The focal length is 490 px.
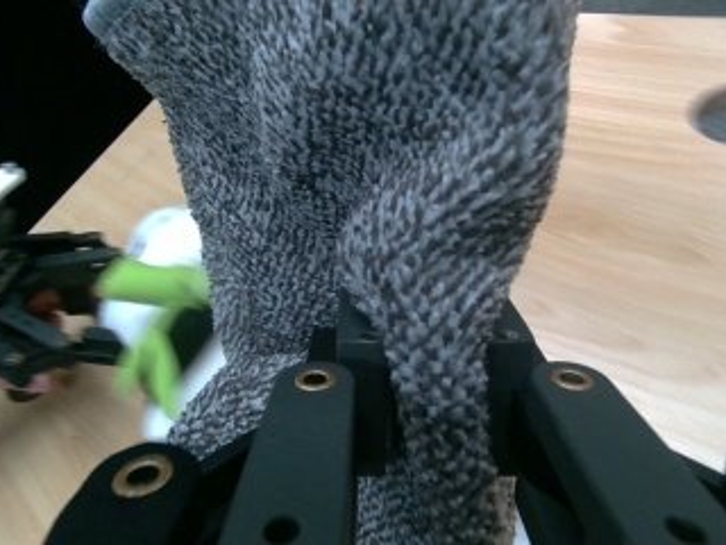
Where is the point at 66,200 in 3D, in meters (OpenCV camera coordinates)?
(-0.315, -0.076, 0.529)

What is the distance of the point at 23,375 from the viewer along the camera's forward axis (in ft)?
0.861

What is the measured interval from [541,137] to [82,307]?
1.146 ft

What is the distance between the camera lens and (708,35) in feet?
1.067

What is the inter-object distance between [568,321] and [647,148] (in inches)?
4.98

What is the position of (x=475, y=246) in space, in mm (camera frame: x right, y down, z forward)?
(17, -4, 75)

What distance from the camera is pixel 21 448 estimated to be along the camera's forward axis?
1.199ft

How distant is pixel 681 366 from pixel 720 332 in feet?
0.083

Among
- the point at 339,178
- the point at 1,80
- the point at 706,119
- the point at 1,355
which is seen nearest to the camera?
the point at 339,178

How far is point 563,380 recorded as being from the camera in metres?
0.075

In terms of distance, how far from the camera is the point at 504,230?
74mm

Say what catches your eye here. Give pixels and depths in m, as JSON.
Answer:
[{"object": "bunched cloth", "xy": [370, 148], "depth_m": 0.083}]

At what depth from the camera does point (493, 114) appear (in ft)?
0.232

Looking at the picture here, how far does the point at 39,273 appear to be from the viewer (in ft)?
1.008

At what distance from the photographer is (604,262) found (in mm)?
271

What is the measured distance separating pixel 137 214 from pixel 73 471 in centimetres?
23.0

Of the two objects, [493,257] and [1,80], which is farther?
[1,80]
